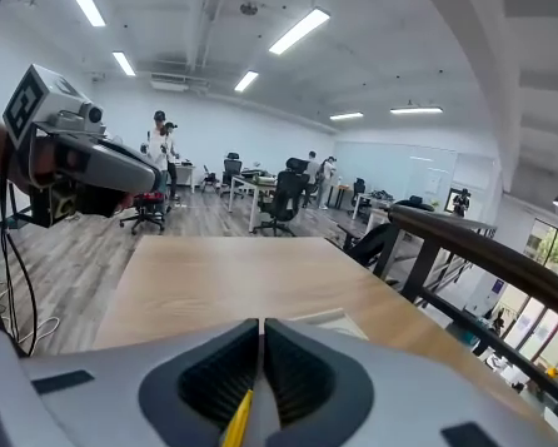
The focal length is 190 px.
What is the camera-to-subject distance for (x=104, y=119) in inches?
133.04

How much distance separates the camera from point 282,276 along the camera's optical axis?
55.9 centimetres

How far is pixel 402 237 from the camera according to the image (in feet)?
2.179

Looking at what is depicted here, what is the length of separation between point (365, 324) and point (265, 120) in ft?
18.940

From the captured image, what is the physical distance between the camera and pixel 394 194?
4839mm

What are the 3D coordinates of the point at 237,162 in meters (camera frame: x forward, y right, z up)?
(4.865, -1.109, 1.659)

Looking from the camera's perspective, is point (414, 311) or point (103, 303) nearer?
point (414, 311)

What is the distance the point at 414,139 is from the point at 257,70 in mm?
4555

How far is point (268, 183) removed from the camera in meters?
2.855

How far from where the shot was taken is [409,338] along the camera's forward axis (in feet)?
1.247

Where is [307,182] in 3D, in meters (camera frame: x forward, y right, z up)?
(2.646, 0.403, 0.582)

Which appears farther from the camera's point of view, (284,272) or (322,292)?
(284,272)

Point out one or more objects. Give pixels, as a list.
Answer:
- yellow handle [237,423]

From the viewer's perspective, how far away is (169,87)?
377.2 centimetres

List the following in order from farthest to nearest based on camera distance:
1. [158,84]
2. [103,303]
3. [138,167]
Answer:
[158,84], [103,303], [138,167]

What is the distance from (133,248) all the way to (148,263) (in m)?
1.854

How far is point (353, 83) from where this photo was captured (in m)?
4.329

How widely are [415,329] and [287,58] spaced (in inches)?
204.70
